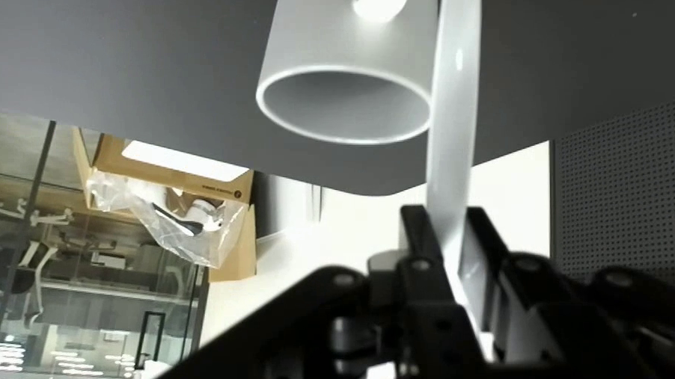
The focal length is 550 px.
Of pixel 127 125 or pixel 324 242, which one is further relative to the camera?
pixel 324 242

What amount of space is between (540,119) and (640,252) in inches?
18.89

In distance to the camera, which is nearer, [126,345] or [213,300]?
[213,300]

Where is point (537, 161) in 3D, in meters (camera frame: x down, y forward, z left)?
(-0.059, 1.128, -0.414)

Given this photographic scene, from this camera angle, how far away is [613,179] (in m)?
0.95

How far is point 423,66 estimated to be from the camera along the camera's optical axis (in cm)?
23.7

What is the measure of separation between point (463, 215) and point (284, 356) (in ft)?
0.25

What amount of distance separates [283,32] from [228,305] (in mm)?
2612

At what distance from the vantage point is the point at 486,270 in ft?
0.45

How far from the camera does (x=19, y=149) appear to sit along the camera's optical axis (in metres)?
3.58

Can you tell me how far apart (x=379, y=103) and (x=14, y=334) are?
496.5 centimetres

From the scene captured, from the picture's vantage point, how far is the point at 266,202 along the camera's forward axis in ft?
7.56

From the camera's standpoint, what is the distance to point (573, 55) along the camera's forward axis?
1.407 feet

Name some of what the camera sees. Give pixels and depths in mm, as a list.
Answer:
- cardboard box (178, 179): 1910 mm
- spoon (453, 103): 147 mm

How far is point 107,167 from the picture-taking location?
181.0 cm

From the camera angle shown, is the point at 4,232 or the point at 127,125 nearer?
the point at 127,125

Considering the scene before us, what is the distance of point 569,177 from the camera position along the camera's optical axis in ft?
3.37

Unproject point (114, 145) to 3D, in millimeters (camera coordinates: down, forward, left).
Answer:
(-145, 1811, 732)
